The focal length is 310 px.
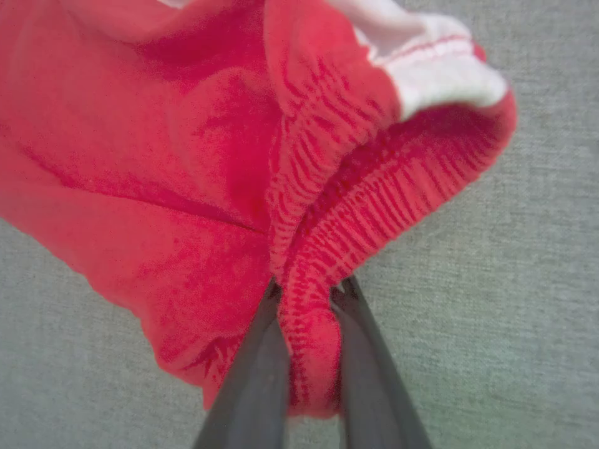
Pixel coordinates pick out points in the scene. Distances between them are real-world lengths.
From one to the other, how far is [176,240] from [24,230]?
0.309 ft

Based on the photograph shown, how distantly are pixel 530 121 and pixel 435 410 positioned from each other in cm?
9.6

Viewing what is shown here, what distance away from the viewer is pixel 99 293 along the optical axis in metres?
0.135

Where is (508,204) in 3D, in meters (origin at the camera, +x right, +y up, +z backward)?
(0.066, 0.006, -0.096)

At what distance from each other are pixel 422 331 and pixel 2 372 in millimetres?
207

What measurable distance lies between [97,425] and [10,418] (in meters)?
0.063

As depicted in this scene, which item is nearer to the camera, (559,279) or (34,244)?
(559,279)

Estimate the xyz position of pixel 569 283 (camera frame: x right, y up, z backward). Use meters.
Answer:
(0.080, -0.018, -0.089)

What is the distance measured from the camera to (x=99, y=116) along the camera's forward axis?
13.5cm

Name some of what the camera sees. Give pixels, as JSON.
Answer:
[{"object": "ribbed waistband", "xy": [376, 205]}]

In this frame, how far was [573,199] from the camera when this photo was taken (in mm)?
91

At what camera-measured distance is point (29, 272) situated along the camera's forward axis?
15.2cm

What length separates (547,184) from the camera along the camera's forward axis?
93mm

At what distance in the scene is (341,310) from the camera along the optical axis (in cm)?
7.8

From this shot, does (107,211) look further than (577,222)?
Yes

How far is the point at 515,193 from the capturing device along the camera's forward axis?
0.096 metres

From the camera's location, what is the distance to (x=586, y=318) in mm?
87
